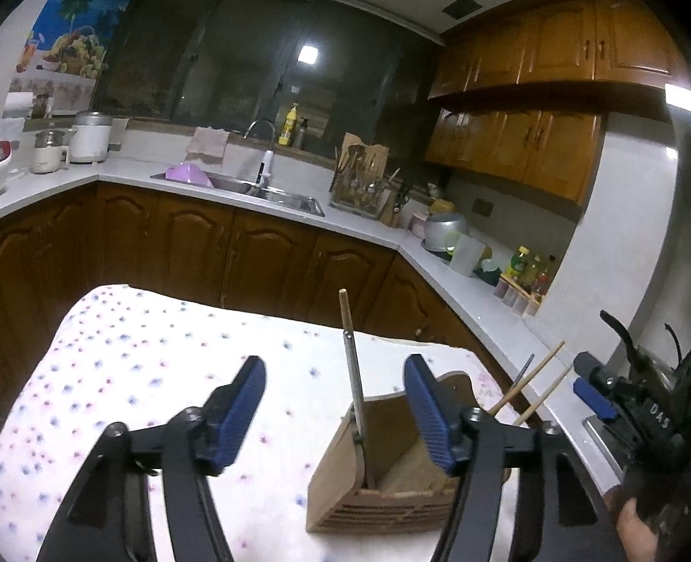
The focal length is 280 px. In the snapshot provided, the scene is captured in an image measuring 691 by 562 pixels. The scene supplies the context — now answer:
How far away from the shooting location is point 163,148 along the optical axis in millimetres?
1273

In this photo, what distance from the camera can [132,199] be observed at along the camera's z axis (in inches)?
35.29

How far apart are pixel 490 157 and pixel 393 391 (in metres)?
1.179

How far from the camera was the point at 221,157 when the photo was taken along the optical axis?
137.1cm

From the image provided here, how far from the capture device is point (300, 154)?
1472mm

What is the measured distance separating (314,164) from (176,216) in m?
0.844

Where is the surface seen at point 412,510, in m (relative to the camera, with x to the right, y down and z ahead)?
(0.057, 0.183, 0.166)

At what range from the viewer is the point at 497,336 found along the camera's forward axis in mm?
655

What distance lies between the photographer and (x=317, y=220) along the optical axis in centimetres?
112.1

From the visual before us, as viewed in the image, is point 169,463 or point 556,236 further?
point 556,236

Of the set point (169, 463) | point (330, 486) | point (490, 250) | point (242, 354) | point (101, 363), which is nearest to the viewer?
point (169, 463)

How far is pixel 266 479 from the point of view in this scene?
0.738 ft

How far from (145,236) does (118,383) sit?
1.000 meters

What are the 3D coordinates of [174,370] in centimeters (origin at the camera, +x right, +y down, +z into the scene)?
(-21.8, 11.4, 29.9)

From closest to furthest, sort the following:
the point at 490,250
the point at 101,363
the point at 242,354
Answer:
the point at 101,363, the point at 242,354, the point at 490,250

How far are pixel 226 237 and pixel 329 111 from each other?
3.535 feet

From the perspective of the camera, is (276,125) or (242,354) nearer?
(242,354)

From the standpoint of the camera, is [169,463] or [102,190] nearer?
[169,463]

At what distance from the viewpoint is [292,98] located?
4.801ft

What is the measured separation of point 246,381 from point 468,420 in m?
0.075

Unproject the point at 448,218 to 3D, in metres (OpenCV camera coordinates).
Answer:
(0.498, -0.305, 1.279)

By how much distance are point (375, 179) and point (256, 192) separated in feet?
2.083

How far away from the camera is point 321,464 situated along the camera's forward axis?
0.715ft
